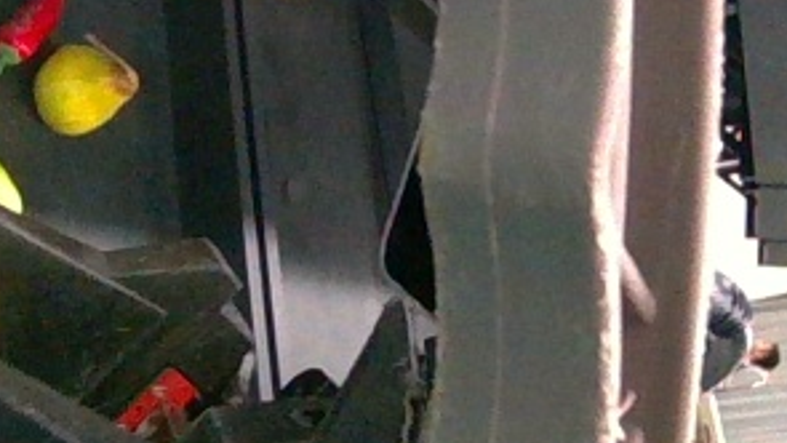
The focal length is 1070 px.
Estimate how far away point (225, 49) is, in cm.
103.8
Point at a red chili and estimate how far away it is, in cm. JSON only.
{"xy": [36, 20], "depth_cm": 80.6}
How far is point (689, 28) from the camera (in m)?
0.063
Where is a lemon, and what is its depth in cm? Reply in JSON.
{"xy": [81, 84], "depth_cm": 80.3}
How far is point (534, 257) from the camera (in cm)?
5.8
